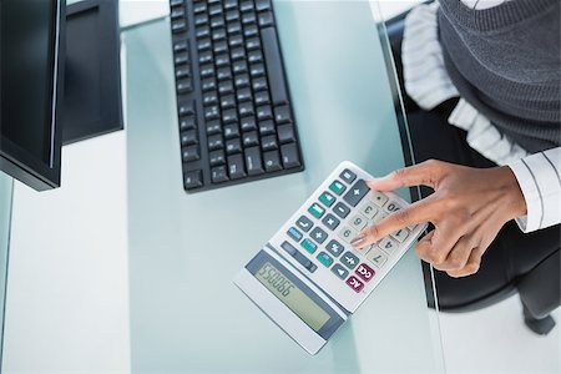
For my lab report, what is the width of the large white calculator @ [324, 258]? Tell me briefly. Side to side, the width of the large white calculator @ [324, 258] is about 12.6 cm.
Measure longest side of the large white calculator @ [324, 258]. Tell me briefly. The object referred to as the large white calculator @ [324, 258] is roughly 18.7 cm long.
